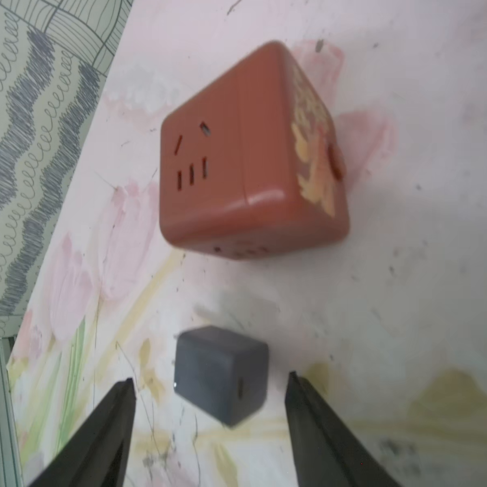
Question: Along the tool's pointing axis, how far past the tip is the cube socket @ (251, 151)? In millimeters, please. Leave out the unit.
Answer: 22

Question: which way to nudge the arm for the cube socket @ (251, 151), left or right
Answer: right

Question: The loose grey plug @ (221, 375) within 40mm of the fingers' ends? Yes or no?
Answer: yes

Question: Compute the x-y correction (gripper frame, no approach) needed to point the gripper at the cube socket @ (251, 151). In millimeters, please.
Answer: right 13; up 73

